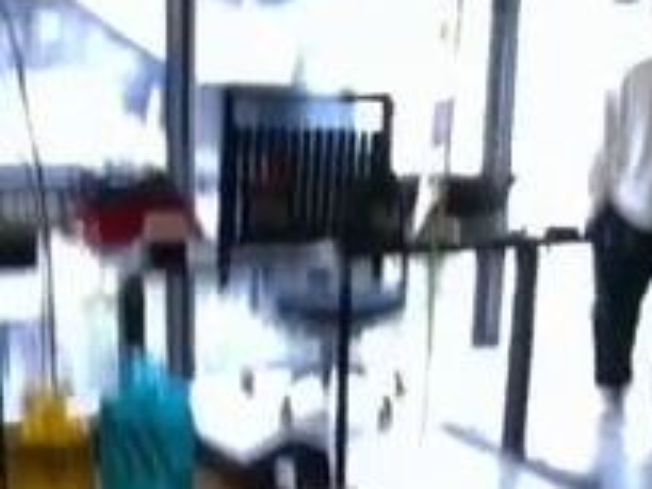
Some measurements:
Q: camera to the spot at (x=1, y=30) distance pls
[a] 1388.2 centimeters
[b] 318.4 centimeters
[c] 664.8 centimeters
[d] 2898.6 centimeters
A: b
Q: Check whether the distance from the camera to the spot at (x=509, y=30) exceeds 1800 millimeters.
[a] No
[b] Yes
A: b
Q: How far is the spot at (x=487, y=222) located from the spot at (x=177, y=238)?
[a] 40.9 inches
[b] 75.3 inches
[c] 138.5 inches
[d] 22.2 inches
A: a
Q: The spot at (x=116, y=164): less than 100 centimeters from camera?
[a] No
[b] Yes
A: a
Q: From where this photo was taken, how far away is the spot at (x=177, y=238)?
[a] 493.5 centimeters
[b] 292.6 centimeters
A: b
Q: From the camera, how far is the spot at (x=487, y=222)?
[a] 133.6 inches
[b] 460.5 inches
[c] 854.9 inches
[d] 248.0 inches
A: a
